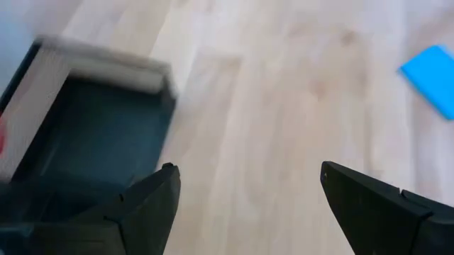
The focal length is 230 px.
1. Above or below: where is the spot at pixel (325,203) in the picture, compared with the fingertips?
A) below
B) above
A
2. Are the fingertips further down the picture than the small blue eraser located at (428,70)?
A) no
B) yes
B
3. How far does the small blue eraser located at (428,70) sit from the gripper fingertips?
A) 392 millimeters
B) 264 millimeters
B
